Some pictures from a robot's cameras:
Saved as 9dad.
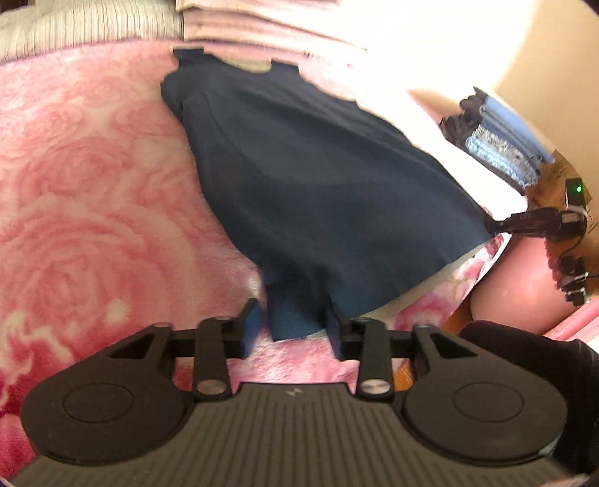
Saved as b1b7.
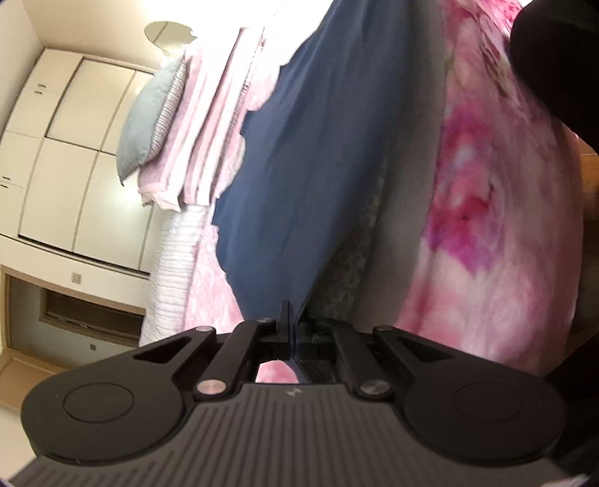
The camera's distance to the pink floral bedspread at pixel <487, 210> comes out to 11 cm.
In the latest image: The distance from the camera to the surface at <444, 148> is 13 cm.
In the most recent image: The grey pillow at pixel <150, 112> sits 72 cm from the camera.
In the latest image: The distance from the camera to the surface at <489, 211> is 11 cm.
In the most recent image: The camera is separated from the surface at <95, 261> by 192 cm.
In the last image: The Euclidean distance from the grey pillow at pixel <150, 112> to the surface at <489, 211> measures 92 cm.
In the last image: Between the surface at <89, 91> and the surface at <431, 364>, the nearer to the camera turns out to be the surface at <431, 364>.
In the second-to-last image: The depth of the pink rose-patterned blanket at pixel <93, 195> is 16 cm.
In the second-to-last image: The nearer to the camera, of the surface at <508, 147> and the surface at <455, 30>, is the surface at <508, 147>.
